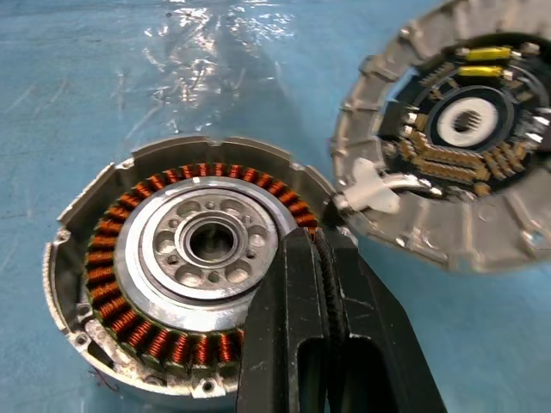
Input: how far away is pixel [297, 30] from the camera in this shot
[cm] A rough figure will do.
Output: 29
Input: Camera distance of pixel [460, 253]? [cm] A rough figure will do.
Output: 8
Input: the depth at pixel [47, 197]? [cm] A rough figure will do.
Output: 15
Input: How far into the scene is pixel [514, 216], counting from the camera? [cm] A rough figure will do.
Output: 8
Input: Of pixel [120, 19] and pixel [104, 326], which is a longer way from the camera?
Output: pixel [120, 19]
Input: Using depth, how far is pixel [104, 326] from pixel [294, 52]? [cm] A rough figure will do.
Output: 24
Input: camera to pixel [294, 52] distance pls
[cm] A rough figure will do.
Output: 27
